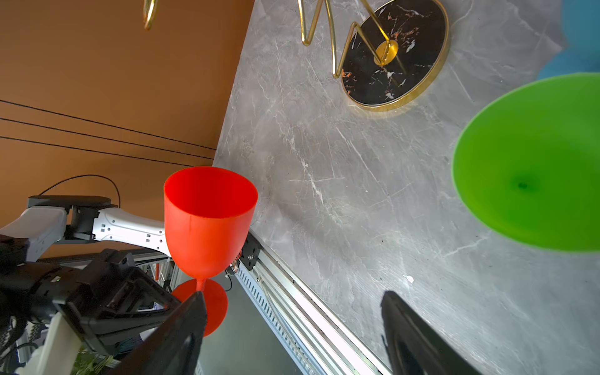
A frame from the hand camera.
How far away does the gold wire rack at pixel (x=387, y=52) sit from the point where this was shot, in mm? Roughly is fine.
318 mm, roughly.
